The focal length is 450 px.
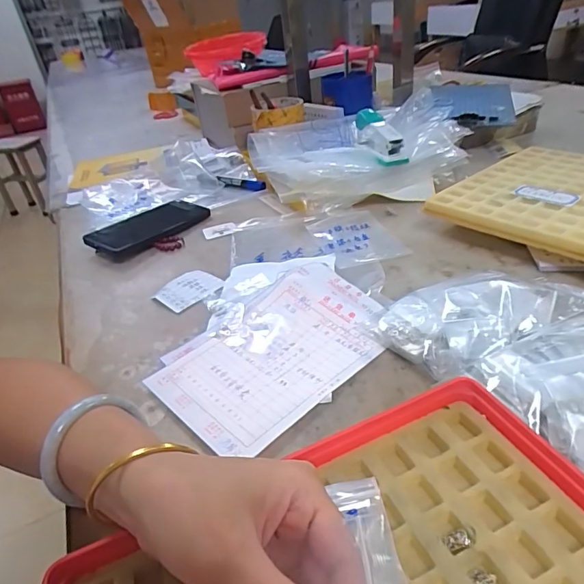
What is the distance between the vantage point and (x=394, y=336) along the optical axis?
0.37 meters

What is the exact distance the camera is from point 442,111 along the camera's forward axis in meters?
0.63

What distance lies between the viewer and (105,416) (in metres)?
0.26

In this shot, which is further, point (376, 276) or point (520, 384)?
point (376, 276)

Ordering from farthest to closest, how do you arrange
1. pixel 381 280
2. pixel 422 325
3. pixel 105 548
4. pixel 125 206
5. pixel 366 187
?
pixel 125 206
pixel 366 187
pixel 381 280
pixel 422 325
pixel 105 548

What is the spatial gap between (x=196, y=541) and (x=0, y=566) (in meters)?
1.21

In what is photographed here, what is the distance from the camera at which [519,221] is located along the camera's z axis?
45.4 cm

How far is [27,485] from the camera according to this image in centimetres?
117.4

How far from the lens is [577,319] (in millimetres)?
345

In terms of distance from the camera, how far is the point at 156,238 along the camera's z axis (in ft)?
1.95

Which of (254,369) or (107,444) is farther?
(254,369)

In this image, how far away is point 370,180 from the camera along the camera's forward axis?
602mm

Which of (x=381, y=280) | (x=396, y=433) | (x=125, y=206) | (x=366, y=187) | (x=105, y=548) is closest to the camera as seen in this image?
(x=105, y=548)

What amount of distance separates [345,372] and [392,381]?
0.122 ft

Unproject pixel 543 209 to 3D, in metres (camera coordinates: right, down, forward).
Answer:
(0.267, -0.087, 0.472)

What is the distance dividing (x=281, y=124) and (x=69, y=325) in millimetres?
442

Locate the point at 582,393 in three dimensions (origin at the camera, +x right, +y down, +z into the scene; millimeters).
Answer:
(186, 65, 285)

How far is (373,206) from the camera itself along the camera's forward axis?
606mm

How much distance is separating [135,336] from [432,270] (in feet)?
1.03

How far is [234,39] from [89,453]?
1299 millimetres

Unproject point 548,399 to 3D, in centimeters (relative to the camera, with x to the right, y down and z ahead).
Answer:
(16.5, 6.9, 28.6)

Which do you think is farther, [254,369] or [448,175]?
[448,175]

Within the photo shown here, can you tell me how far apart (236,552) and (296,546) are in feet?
0.13
